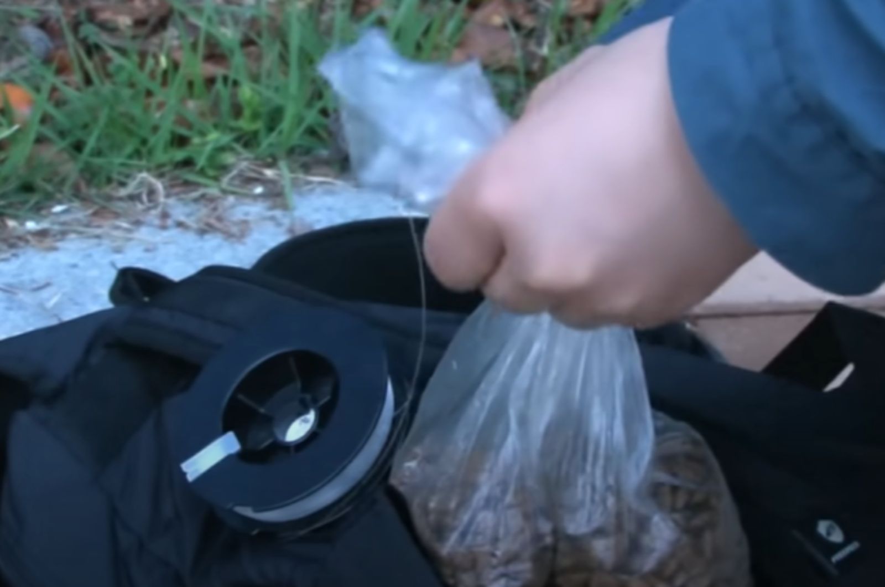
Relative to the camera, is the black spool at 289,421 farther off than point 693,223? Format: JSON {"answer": true}
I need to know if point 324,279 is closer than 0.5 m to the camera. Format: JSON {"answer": false}
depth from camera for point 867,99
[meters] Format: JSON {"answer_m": 0.633}
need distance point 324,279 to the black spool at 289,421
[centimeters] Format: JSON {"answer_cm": 17.9}
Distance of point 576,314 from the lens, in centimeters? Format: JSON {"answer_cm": 67.6}
